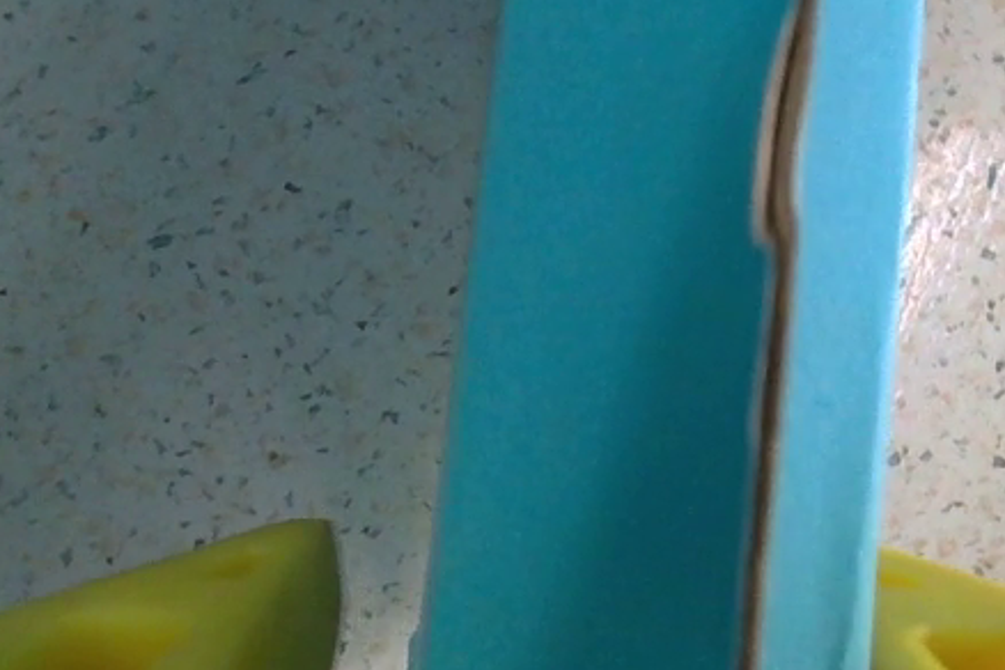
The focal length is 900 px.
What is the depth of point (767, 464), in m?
0.064
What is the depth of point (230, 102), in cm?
19.1
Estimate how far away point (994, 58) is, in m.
0.206
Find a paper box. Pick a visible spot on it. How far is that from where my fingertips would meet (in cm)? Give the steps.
Where the fingertips would meet: at (553, 574), depth ~ 9.3 cm
Paper box: at (650, 597), depth ~ 6.4 cm
Forward = object depth - fingertip depth = 6.4 - 9.3 = -2.9 cm
Right of the fingertips ~ 0.7 cm
Down from the fingertips ~ -0.9 cm
Straight-line distance = sqrt(forward**2 + right**2 + down**2) = sqrt((-2.9)**2 + 0.7**2 + (-0.9)**2) = 3.1 cm
